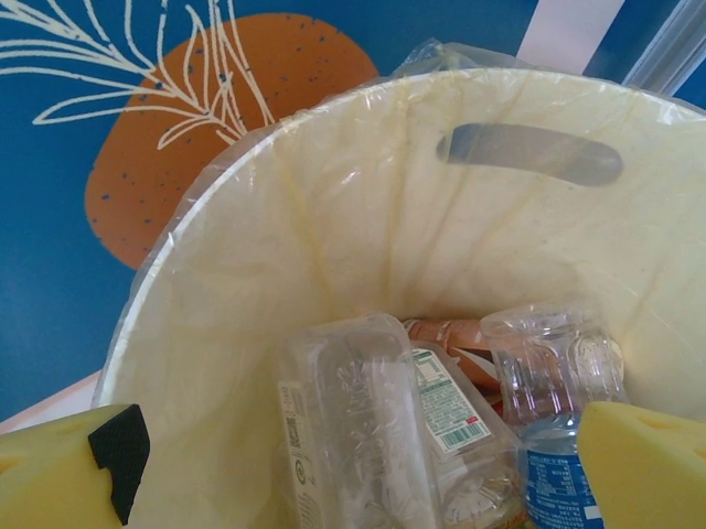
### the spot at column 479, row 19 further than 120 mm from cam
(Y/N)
Y

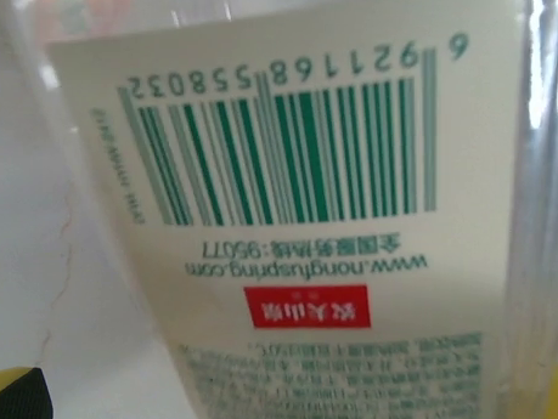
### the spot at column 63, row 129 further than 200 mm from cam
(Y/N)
Y

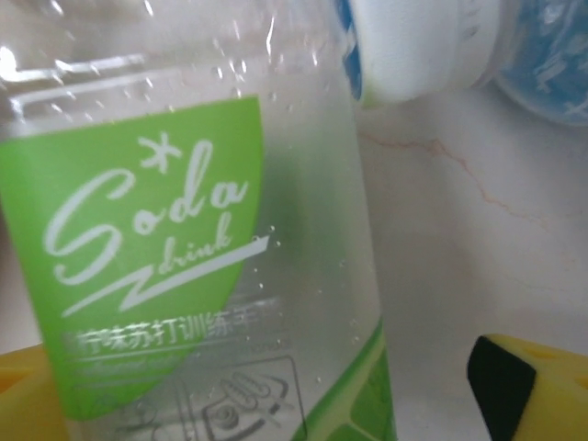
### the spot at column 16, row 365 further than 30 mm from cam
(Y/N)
Y

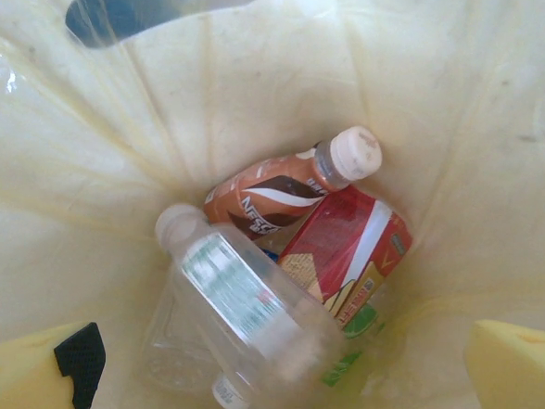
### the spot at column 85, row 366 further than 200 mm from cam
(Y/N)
N

